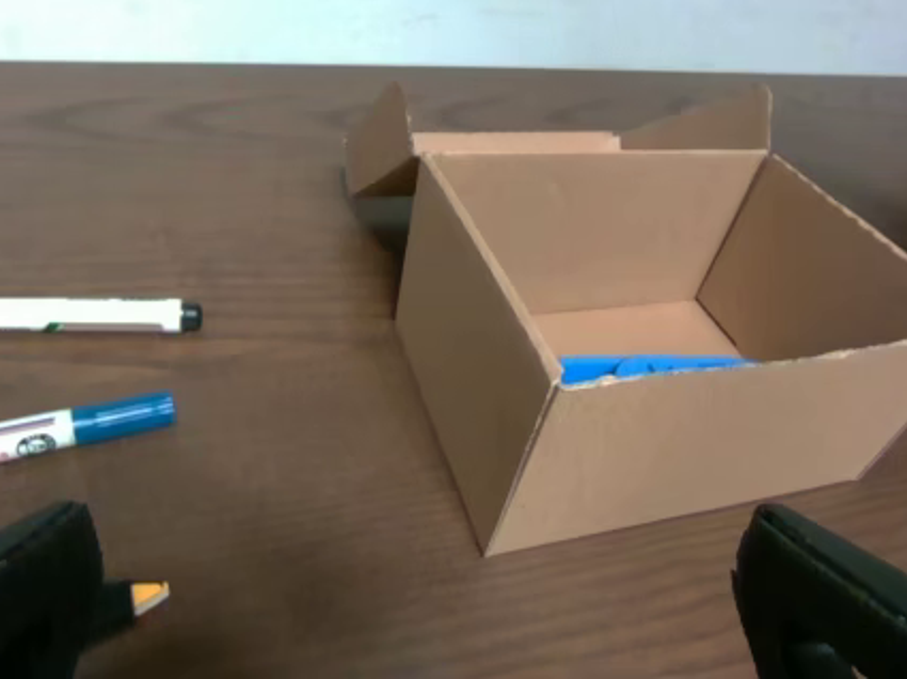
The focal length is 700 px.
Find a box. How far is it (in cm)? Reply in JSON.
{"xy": [647, 240], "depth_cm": 37.1}
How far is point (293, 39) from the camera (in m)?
0.594
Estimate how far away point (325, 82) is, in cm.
58.6
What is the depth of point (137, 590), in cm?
22.8
